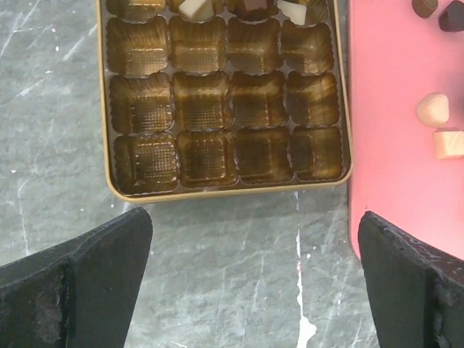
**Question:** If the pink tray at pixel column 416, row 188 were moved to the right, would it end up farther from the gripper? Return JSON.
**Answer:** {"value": true}

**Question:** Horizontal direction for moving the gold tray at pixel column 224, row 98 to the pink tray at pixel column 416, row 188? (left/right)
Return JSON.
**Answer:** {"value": "right"}

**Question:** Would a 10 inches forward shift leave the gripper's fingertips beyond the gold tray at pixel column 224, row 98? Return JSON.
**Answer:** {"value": true}

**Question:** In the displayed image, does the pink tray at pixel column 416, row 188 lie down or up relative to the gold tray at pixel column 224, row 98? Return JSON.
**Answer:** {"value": "down"}

